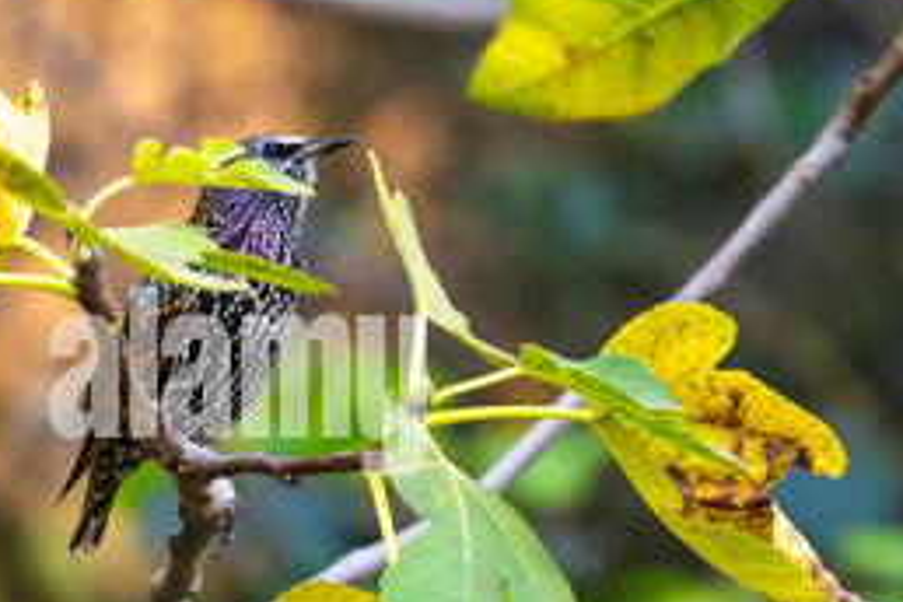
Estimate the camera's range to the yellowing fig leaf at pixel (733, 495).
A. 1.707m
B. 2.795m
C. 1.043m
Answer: C
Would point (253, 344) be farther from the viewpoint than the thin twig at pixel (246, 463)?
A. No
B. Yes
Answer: B
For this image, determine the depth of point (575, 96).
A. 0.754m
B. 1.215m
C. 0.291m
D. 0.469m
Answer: B
